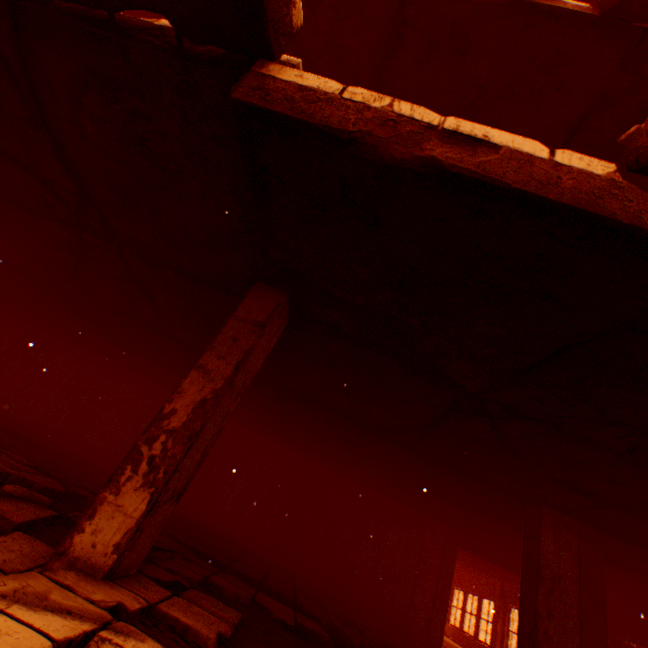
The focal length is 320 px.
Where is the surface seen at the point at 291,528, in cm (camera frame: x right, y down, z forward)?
(-91, 562, 892)

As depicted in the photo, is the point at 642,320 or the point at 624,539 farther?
the point at 624,539

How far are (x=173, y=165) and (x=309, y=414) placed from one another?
5022 millimetres

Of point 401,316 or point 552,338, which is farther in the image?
point 401,316

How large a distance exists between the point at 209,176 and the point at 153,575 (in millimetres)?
3448

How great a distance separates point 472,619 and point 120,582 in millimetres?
42918

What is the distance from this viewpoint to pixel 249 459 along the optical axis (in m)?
9.77

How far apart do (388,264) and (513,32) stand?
3.36m

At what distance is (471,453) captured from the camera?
15.7ft

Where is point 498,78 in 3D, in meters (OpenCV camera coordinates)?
(2.06, -2.89, 3.81)

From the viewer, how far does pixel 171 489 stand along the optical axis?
104 inches

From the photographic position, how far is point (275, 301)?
3484 millimetres

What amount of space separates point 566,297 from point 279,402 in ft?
18.6

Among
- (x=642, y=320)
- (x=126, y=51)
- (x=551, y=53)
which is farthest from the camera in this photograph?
(x=551, y=53)

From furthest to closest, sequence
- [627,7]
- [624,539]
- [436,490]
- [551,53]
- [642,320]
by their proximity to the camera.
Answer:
[436,490], [624,539], [551,53], [627,7], [642,320]

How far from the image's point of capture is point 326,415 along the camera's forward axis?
6176 mm

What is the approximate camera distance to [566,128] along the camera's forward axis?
154 inches

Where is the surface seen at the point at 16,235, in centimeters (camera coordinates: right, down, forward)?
(-535, -154, 564)

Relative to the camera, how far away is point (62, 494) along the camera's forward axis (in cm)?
407

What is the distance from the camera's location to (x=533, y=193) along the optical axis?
1.49 metres

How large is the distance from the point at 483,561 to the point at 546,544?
8497 millimetres

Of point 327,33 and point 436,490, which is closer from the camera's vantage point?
point 327,33

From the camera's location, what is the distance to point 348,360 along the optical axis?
432 centimetres
